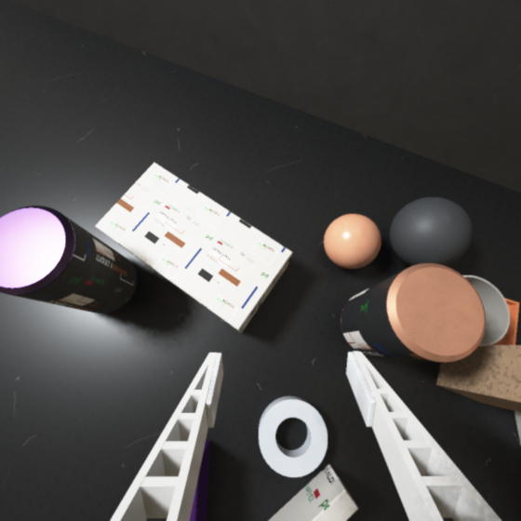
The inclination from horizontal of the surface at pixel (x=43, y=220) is 0 deg.
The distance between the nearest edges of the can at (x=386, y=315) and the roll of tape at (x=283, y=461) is 0.070 meters.
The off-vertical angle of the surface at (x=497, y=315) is 0 deg.
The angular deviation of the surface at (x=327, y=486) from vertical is 0 deg.
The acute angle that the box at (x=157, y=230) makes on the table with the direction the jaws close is 35 deg.
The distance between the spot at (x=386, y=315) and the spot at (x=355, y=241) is 0.097 meters.
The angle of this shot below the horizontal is 74 deg.
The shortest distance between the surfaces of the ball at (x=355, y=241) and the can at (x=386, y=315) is 0.024 meters.
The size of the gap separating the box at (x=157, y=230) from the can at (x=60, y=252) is 0.007 meters.
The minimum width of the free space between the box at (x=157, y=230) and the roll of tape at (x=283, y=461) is 0.073 meters.
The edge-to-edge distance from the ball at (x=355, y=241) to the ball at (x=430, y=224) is 0.012 meters.
